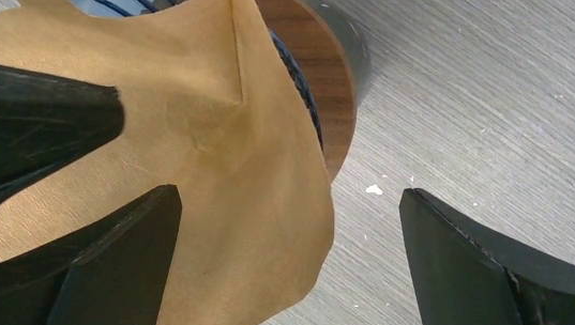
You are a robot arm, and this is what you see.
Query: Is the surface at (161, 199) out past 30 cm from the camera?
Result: No
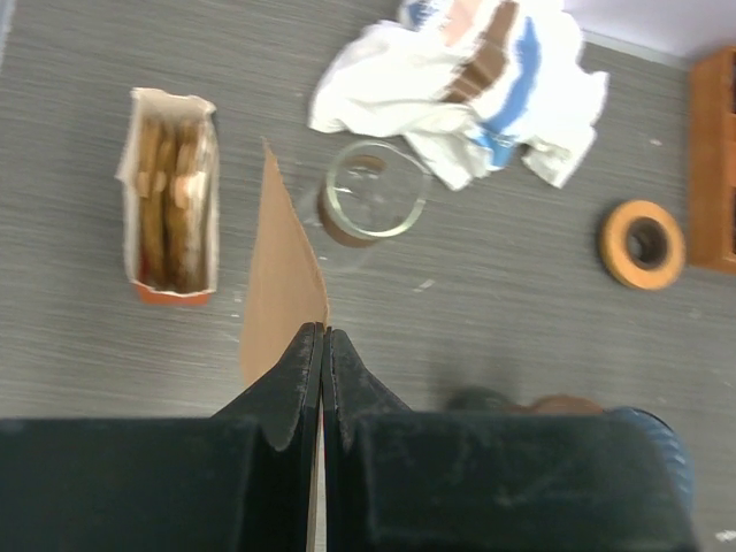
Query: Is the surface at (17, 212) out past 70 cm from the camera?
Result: No
